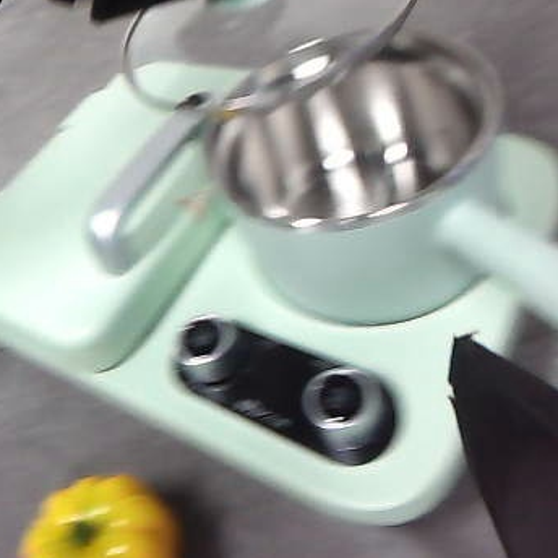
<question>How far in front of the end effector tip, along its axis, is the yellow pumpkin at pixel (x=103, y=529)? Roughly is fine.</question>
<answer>18 cm</answer>
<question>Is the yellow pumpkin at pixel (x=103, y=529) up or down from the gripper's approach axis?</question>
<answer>down</answer>
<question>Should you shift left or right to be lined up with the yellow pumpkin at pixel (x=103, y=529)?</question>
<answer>left</answer>
